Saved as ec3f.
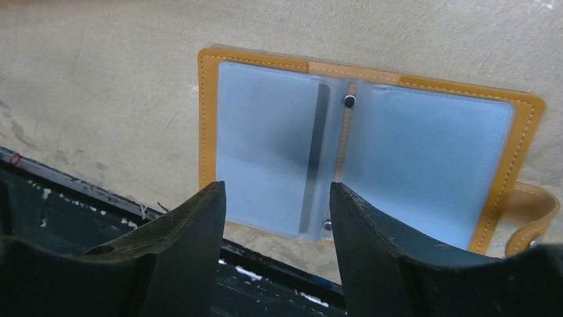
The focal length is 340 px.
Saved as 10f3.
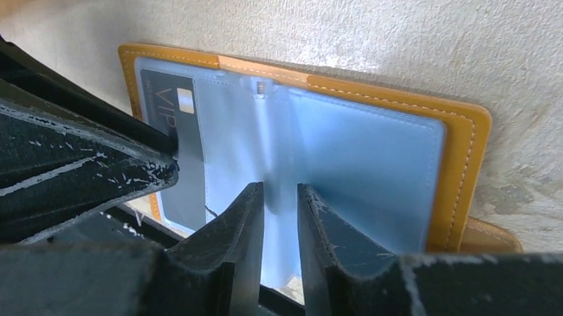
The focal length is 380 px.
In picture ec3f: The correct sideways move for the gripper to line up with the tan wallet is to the right.
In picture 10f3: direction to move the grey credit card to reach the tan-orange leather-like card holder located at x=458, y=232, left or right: right
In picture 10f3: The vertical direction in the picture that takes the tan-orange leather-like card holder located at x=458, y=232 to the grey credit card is up.
